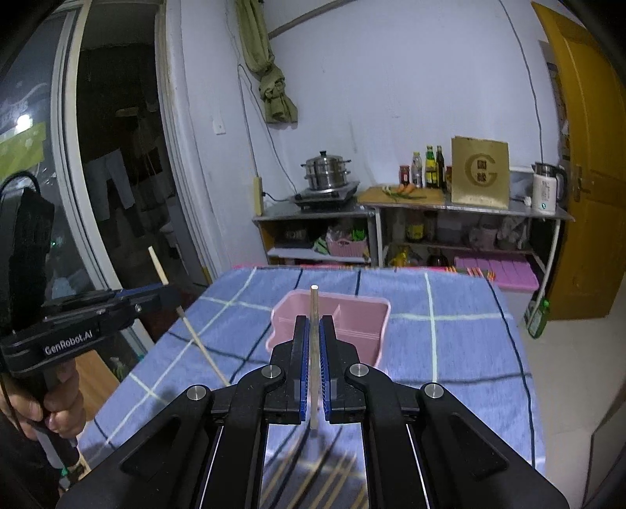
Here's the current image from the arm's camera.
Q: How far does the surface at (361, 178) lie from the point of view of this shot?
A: 154 centimetres
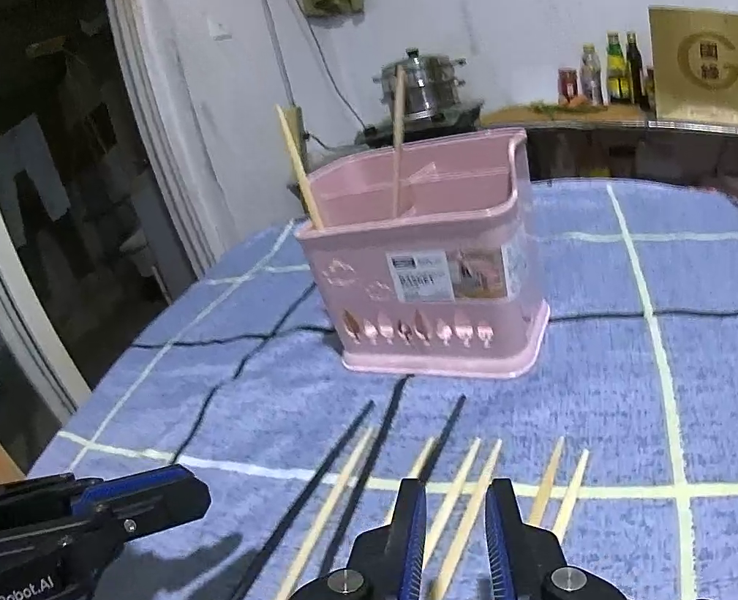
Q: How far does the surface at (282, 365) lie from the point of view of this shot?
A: 37 centimetres
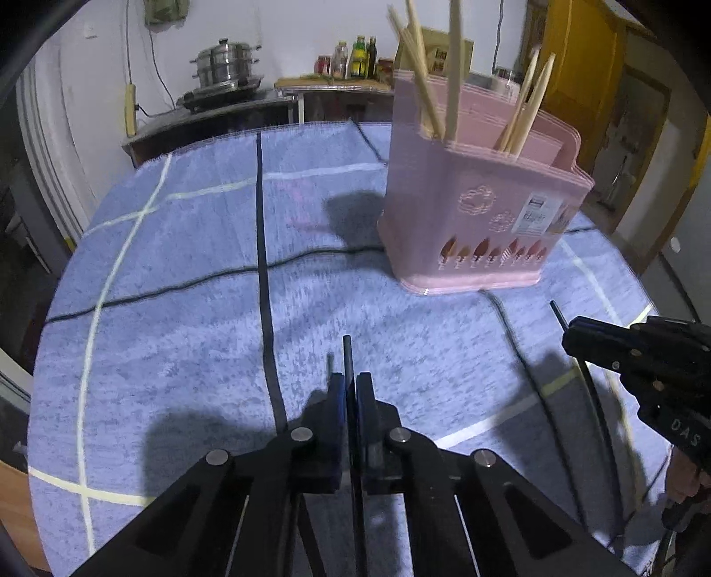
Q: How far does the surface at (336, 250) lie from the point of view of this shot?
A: 21 centimetres
